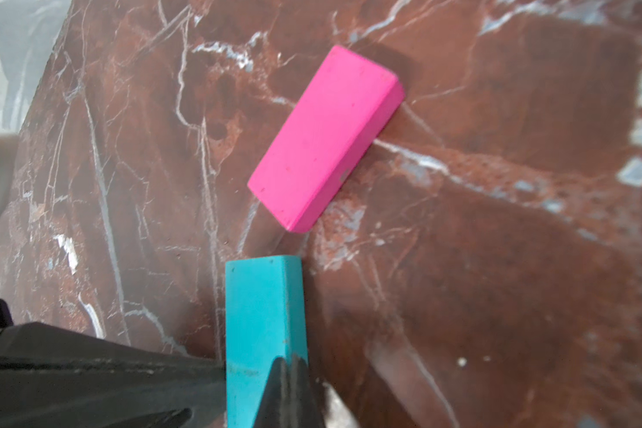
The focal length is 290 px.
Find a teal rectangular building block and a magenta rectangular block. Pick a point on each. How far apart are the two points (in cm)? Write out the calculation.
Teal rectangular building block: at (263, 297), depth ≈ 10.7 cm
Magenta rectangular block: at (352, 97), depth ≈ 10.0 cm
Gap across the image ≈ 7.3 cm
Depth gap = 10.7 − 10.0 = 0.7 cm
Distance = √(gap across the image² + depth gap²) = √(7.3² + 0.7²) = 7.3 cm
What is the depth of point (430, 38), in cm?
10.3
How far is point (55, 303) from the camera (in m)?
0.229
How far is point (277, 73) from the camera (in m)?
0.139
